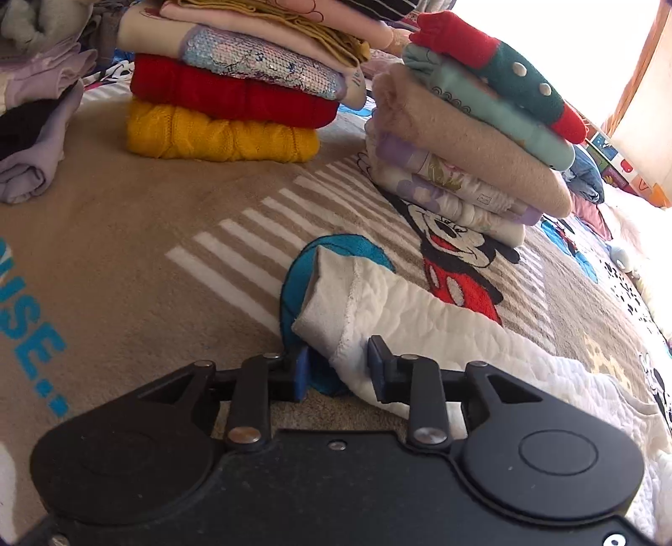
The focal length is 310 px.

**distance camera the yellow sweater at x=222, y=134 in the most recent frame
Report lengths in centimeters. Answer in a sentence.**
It's 23.7 centimetres away.

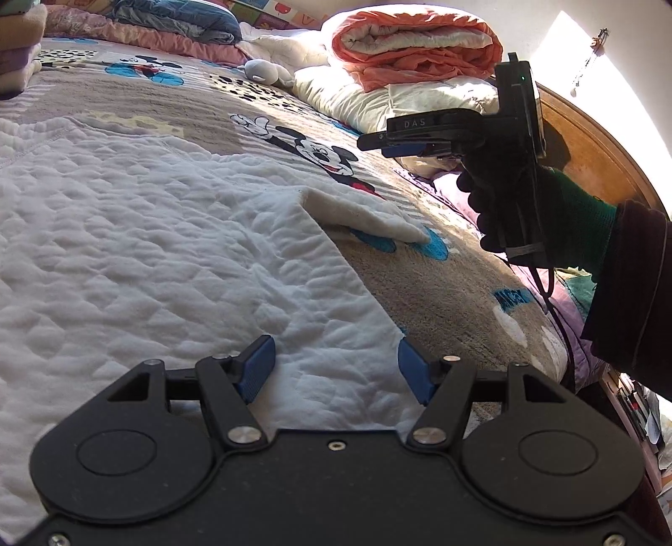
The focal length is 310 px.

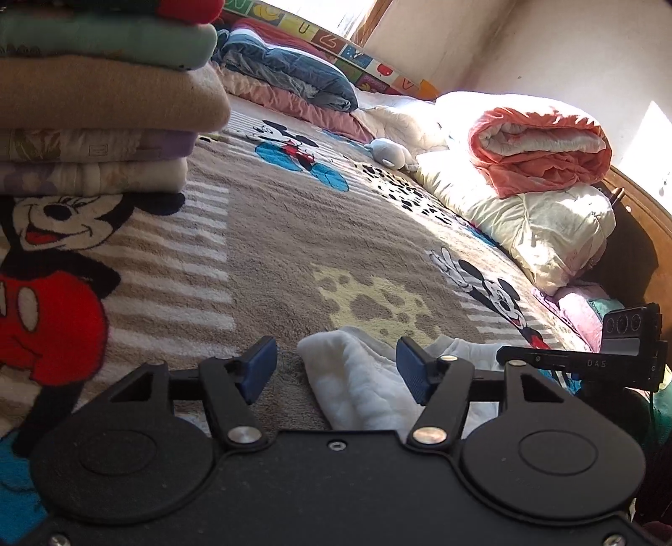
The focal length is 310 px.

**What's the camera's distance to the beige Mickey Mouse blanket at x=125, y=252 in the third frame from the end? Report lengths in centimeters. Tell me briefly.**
Approximately 14.9 centimetres.

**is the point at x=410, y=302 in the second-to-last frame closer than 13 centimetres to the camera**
No.

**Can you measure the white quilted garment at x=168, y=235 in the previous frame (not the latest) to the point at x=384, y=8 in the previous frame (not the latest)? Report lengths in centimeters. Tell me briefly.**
Estimated: 100.2 centimetres.

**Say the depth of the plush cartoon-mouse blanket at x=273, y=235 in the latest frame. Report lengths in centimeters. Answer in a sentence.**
I'd say 29.2 centimetres.

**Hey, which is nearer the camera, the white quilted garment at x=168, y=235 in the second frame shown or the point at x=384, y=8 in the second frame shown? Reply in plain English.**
The white quilted garment at x=168, y=235 in the second frame shown.

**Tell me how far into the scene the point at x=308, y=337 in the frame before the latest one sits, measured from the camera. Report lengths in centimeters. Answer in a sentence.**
It's roughly 16.2 centimetres from the lens.

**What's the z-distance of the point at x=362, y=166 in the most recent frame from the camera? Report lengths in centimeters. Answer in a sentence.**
It's 74.9 centimetres away.

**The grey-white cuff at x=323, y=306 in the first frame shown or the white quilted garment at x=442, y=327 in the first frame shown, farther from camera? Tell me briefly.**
The white quilted garment.

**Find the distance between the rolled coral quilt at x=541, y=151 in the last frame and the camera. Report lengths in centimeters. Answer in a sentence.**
The rolled coral quilt at x=541, y=151 in the last frame sits about 75.3 centimetres away.

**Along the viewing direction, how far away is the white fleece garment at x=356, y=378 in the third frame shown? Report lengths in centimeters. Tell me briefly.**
14.9 centimetres, roughly.

